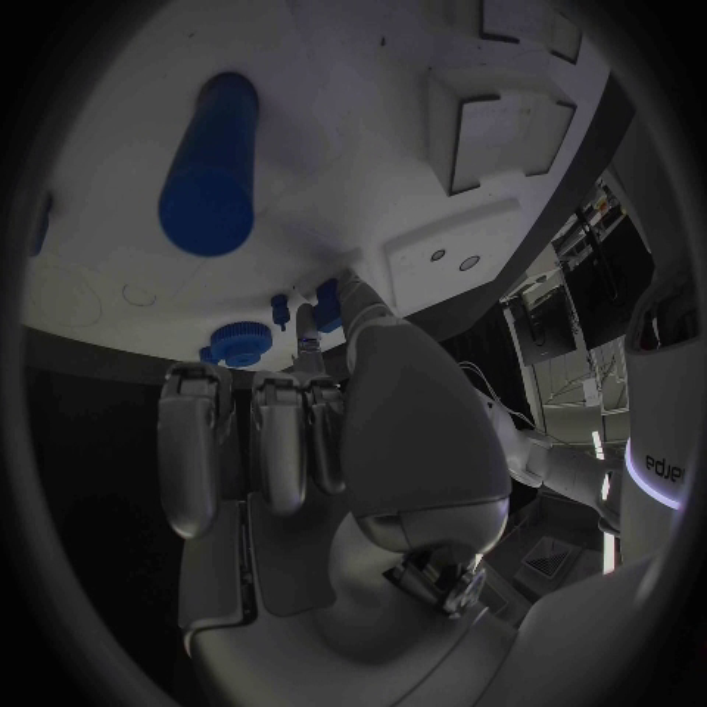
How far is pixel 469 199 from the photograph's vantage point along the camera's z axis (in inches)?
4.01

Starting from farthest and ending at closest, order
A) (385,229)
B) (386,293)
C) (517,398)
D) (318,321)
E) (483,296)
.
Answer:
(517,398) → (483,296) → (386,293) → (318,321) → (385,229)

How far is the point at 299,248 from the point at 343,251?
3.0 cm

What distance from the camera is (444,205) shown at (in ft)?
0.35

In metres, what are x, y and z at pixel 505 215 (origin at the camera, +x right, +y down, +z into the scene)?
(0.119, -0.083, 0.108)

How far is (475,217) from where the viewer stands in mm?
111

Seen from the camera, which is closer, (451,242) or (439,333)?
(451,242)

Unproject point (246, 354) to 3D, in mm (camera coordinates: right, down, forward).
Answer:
(-94, 1, 168)

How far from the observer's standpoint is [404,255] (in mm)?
133

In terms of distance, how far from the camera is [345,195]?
0.286 ft

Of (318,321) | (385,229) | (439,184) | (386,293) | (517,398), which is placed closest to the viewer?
(439,184)

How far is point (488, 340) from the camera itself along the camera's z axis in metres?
1.23

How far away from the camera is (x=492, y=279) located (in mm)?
240

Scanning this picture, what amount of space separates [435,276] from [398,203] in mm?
96

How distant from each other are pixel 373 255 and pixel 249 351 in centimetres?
12.6

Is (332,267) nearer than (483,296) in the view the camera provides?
Yes

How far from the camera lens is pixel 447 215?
114 millimetres

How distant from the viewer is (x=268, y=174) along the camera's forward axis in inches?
2.13

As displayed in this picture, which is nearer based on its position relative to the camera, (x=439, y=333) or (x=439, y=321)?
(x=439, y=321)

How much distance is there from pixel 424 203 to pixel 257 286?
0.12 meters

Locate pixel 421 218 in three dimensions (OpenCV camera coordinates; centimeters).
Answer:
(4.8, -7.1, 11.3)
